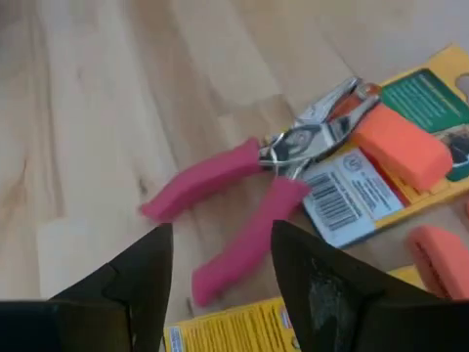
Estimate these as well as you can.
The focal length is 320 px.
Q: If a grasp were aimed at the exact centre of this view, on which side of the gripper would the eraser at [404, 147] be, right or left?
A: Right
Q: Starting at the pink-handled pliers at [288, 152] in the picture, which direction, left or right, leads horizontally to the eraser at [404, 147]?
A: Right
